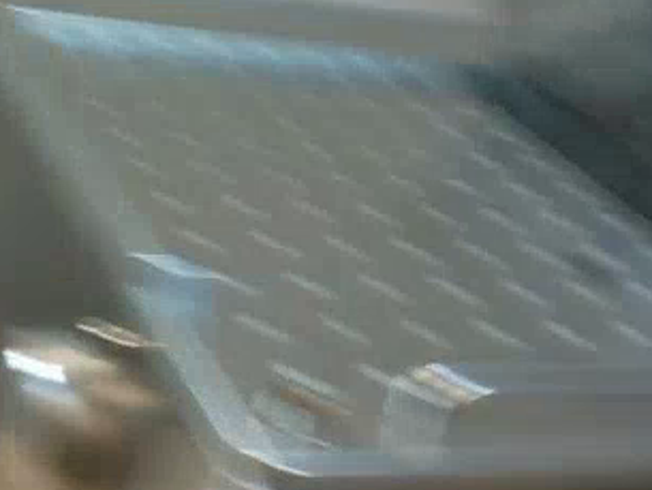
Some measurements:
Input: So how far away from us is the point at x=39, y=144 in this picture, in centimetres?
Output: Depth: 31.2 centimetres.
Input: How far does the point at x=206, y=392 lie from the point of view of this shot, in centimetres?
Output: Maybe 21.9 centimetres.
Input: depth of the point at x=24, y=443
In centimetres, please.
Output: The point at x=24, y=443 sits about 29.4 centimetres away.
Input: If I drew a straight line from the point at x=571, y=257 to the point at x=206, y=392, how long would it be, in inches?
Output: Just about 5.1 inches.
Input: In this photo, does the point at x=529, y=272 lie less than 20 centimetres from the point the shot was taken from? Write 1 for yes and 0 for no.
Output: 0
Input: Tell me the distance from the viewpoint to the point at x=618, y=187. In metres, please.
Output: Close to 0.366 metres.
